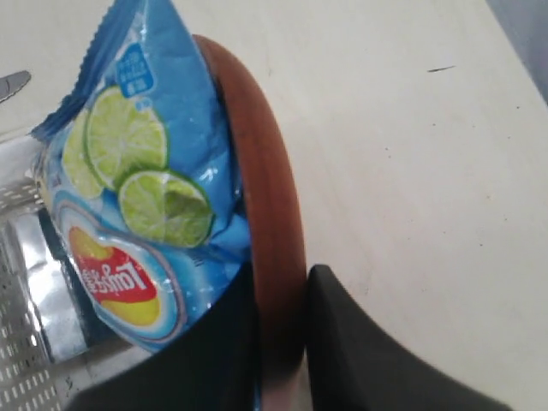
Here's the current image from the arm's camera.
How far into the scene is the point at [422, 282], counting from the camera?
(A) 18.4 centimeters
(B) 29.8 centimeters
B
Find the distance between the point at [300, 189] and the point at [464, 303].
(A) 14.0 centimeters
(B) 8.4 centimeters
A
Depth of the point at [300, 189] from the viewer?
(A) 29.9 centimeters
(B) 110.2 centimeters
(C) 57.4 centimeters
A
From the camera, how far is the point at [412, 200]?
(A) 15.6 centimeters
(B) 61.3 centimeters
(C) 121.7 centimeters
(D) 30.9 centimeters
D
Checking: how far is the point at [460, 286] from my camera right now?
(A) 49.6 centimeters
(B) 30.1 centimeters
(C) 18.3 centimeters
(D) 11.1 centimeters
B
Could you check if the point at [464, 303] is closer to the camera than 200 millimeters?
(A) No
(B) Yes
A
